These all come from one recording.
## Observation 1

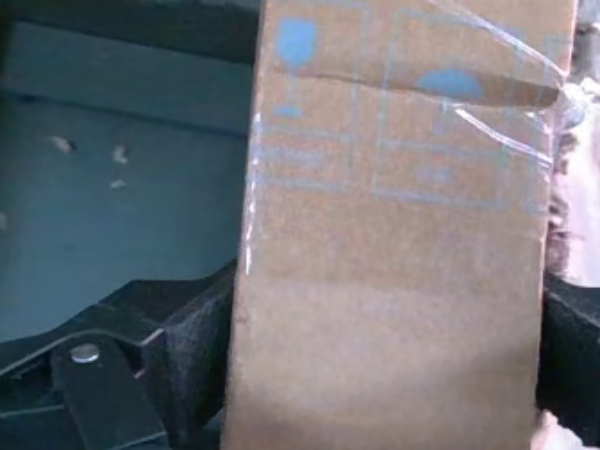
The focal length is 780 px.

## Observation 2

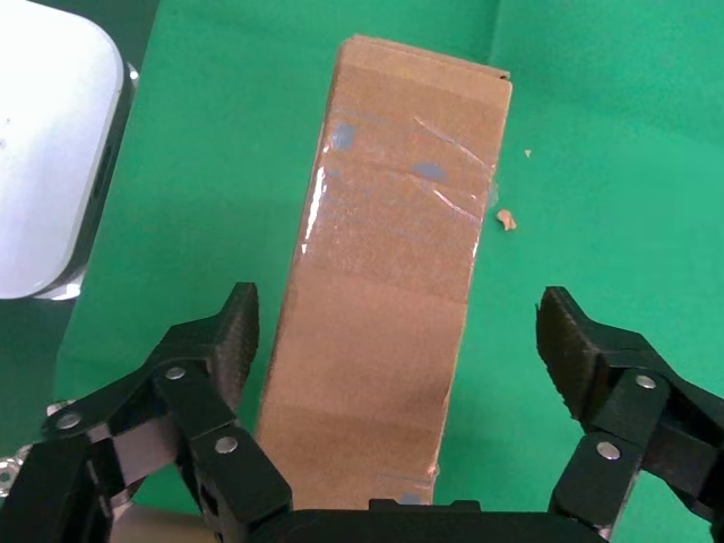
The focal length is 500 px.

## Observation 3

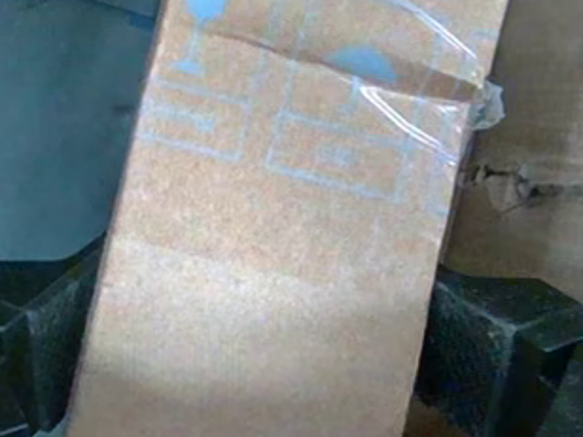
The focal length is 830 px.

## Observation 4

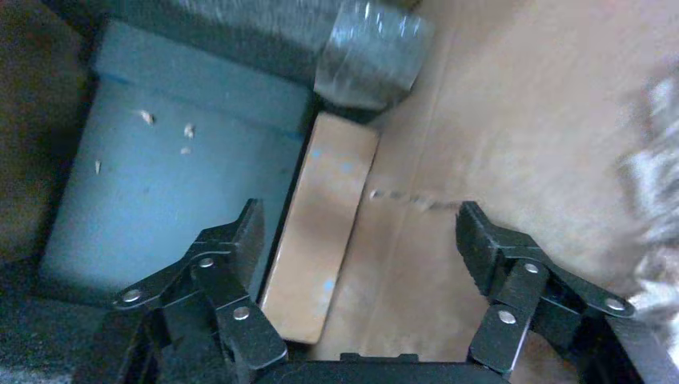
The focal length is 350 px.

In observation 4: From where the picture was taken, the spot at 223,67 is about 279 mm away.
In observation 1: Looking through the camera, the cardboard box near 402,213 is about 127 mm away.
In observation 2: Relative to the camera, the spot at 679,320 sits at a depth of 359 mm.
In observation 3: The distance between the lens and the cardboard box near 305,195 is 129 mm.
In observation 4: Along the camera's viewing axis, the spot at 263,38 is 229 mm out.
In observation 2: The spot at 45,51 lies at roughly 384 mm from the camera.
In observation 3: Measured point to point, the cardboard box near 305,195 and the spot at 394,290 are 21 mm apart.
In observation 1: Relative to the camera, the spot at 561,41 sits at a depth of 126 mm.
